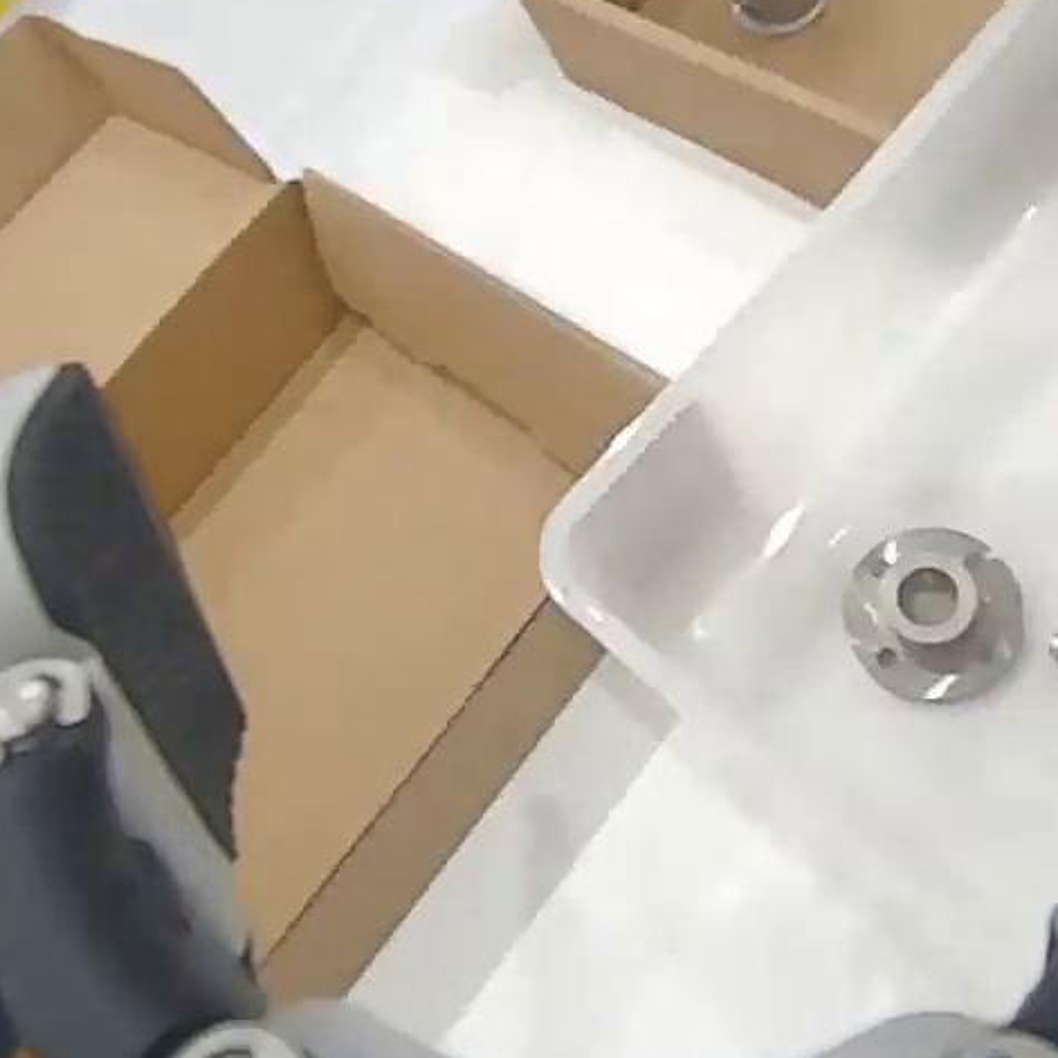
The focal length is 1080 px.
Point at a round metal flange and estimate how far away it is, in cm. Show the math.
Location: (935, 609)
Edge pixels: (845, 614), (1023, 614)
Apparent span = 1023 - 845 = 178 px
Physical span ≈ 5.4 cm
Depth = focal length * physical span / apparent span = 1080 * 5.4 / 178 = 32.8 cm
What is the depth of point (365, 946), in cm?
34.0
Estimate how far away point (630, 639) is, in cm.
28.5
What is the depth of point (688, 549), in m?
0.355
